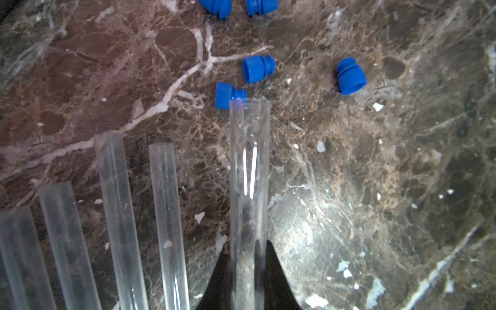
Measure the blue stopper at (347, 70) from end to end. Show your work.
True span ≈ 2.3 cm
Edges: (343, 59), (356, 91)
Span in the image = √((356 - 343)² + (91 - 59)²) = 35 px
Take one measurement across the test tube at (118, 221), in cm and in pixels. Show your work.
True span ≈ 1.9 cm
Edges: (107, 223), (134, 219)
Span in the image = √((134 - 107)² + (223 - 219)²) = 27 px
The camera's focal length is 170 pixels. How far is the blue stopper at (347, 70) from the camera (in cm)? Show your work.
Distance = focal length × true span / span in the image = 170 × 2.3 / 35 = 11.2 cm
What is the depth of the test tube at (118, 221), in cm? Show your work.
Distance = focal length × true span / span in the image = 170 × 1.9 / 27 = 12.0 cm
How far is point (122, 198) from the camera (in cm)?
11.9
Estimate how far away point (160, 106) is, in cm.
12.4
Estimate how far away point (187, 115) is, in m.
0.12
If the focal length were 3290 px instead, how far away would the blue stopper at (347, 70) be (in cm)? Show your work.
Distance = focal length × true span / span in the image = 3290 × 2.3 / 35 = 216.2 cm
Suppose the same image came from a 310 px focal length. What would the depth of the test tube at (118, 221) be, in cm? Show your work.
Distance = focal length × true span / span in the image = 310 × 1.9 / 27 = 21.8 cm
